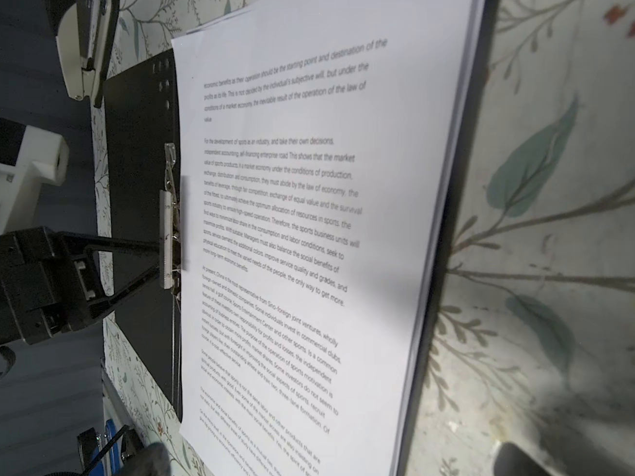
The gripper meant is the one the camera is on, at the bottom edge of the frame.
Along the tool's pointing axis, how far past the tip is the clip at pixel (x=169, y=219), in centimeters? 18.0 cm.
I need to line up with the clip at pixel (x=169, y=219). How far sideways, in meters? Left: 0.122 m.
